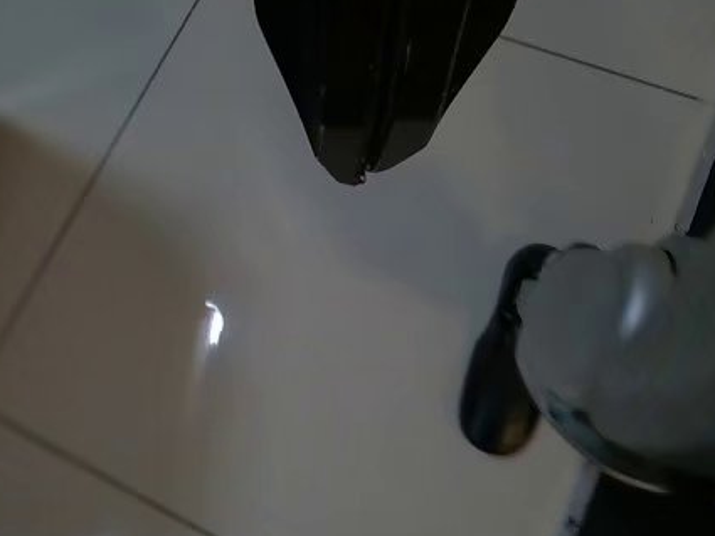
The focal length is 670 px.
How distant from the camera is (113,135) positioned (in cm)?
70.7

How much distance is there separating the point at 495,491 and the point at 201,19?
572 millimetres

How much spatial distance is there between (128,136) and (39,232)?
0.139 metres

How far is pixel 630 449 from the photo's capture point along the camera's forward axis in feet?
0.919

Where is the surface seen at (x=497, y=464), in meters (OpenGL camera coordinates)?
(0.121, -0.172, -0.598)

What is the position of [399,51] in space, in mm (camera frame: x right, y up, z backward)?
(5, 24, -73)

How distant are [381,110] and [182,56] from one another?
70.3cm

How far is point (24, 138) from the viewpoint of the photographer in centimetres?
71.9

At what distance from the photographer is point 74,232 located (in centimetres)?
66.6

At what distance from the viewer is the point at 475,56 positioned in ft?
0.267

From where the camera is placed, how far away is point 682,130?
0.675 m

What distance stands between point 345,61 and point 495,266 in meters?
0.585

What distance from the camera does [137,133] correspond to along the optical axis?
2.299ft

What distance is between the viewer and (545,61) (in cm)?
69.6

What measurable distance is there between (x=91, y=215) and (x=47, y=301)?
9.9 cm

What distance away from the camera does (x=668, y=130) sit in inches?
26.61

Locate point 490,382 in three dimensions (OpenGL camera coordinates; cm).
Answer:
(11.2, -9.6, -57.8)
